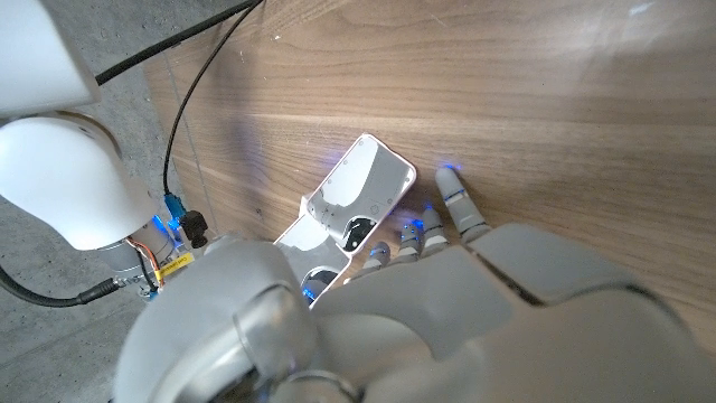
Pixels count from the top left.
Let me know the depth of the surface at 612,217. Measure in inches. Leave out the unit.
5.3
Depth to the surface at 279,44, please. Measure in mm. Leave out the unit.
275
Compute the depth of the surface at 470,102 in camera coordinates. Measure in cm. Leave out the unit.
16.4
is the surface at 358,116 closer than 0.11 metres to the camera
no
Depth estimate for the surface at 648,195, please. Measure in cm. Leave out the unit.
12.3
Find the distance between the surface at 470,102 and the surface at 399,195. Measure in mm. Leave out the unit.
77
